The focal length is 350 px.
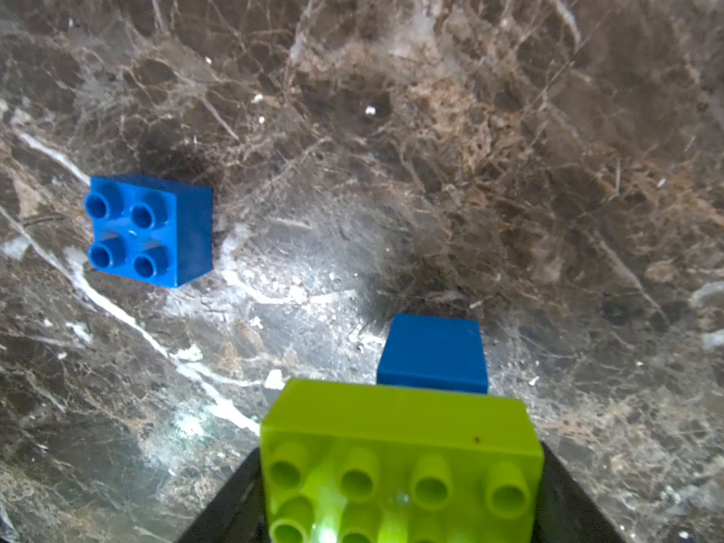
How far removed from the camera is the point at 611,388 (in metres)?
0.125

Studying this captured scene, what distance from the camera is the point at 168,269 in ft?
0.428

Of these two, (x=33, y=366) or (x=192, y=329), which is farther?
(x=33, y=366)

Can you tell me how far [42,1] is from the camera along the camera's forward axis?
13.5cm

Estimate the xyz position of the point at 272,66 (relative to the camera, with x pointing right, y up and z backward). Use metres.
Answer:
(-0.030, 0.065, -0.122)

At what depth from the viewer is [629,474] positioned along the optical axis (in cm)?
13.2

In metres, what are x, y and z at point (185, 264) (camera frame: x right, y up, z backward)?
(-0.062, 0.003, -0.134)

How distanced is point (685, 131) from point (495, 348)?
0.089m

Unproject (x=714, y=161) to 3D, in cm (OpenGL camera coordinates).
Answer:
(11.0, 3.2, -9.8)

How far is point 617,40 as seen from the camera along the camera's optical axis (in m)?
0.096

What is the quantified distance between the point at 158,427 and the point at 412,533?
0.149m

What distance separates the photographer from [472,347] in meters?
0.112

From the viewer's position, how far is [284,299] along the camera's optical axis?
0.146 metres

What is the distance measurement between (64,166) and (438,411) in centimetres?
16.7

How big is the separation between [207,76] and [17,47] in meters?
0.075

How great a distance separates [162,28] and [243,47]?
0.098ft

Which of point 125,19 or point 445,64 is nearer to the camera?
point 445,64

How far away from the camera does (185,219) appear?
12.9 cm

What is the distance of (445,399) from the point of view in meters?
0.088

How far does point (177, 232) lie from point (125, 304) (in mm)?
60

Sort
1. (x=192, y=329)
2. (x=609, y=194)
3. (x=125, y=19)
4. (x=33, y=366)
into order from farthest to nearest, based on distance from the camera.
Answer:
(x=33, y=366)
(x=192, y=329)
(x=125, y=19)
(x=609, y=194)

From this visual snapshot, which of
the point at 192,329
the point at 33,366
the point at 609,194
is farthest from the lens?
the point at 33,366

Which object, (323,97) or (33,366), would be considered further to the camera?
(33,366)
